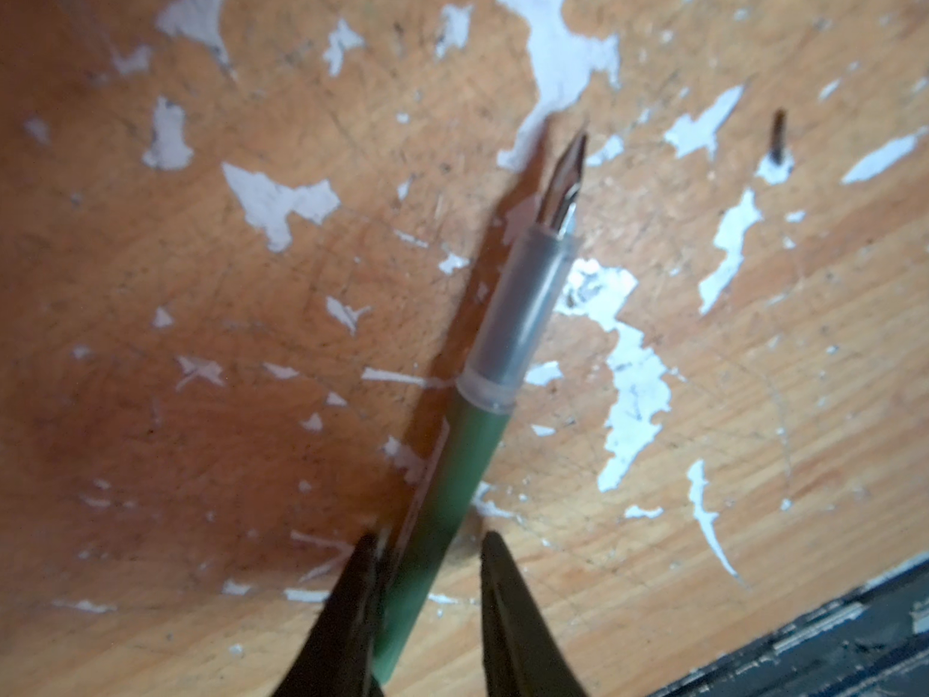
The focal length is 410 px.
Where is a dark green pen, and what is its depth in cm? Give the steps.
Pixel: (512, 347)
Opposite edges: (453, 394), (510, 417)
Size in the image = √((510 − 453)² + (417 − 394)²) = 61 px
Real size ≈ 1.1 cm
Depth = focal length × real size / size in the image = 410 × 1.1 / 61 = 7.4 cm
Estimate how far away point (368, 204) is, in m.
0.067
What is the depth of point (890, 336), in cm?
9.6
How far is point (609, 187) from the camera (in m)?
0.072
